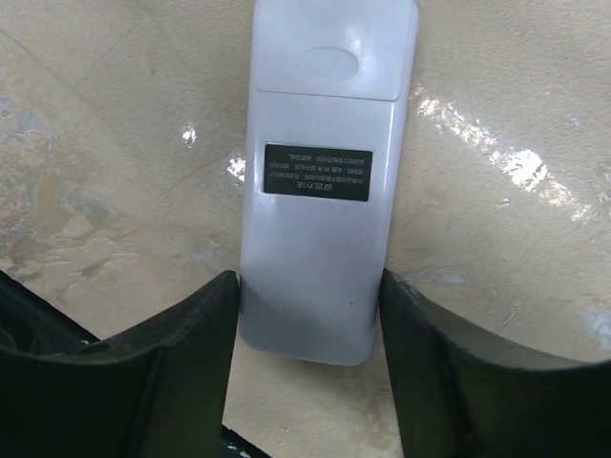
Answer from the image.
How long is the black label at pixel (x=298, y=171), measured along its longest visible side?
Probably 3.6 cm.
